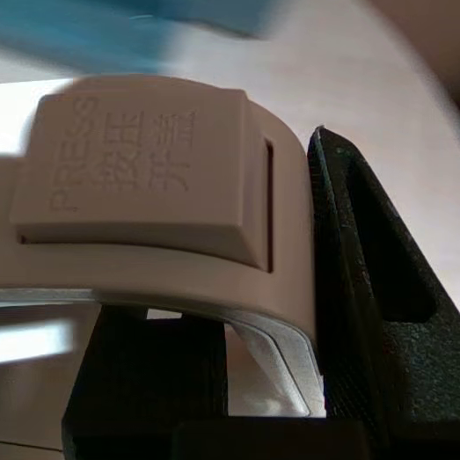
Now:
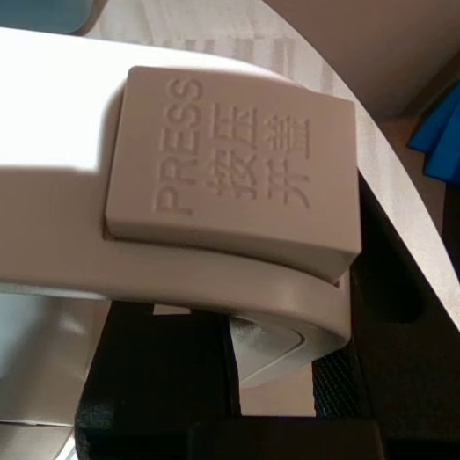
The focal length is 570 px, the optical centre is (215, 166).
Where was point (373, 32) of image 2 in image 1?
[430, 55]
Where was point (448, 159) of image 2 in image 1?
out of view
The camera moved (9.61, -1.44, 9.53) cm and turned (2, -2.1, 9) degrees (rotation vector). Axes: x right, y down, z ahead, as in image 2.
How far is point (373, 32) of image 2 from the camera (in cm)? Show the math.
Match in image 1: (430, 55)
Lens distortion: small
Without the rotation = (430, 55) rotated by (-2, 2.1, -9) degrees = (434, 40)
Disparity in x = 434 - 373 = 61 px
Pixels from centre = 434 - 215 = 219 px
Depth = (focal length · move right - pixels from centre · move ahead) / disparity = (570 · 9.61 - 219 · 9.53) / 61 = (5477.7 - 2087.07) / 61 = 3390.63 / 61 = 55.6 cm
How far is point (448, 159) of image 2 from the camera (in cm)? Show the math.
Match in image 1: out of view, so can't triangulate
Depth by eye ≈ 55.3 cm
